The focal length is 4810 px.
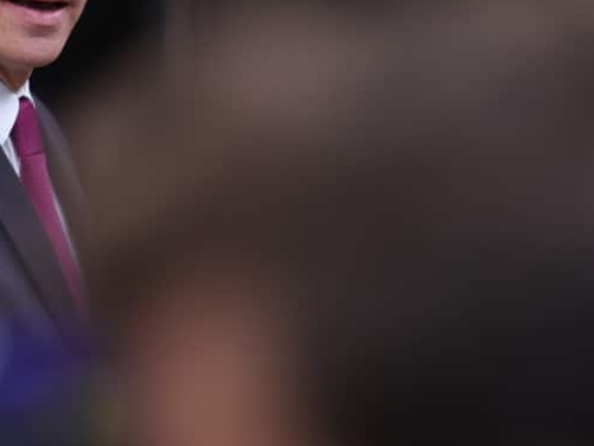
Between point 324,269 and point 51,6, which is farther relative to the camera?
point 51,6

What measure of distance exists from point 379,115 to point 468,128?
32mm

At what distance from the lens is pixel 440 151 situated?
1.61m

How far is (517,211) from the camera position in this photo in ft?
5.26

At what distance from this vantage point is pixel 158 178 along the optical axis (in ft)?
5.49

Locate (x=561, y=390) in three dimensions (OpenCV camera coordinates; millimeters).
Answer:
(88, 56, 1599)

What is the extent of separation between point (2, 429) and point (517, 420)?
0.27m

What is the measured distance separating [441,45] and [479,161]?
0.24 feet

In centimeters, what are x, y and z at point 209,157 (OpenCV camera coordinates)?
(-3, -2, 165)

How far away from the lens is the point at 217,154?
165cm

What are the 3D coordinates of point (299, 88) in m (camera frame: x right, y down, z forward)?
(0.00, -0.05, 1.65)

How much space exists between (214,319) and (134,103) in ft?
0.42

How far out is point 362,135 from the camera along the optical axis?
5.33 ft

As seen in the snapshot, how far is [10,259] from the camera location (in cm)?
474

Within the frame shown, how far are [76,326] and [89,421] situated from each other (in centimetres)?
30

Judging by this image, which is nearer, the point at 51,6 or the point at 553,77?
the point at 553,77

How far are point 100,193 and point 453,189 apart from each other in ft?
0.60

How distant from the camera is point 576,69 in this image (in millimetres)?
1667

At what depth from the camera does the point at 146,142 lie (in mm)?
1702

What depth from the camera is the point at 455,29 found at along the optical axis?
168cm
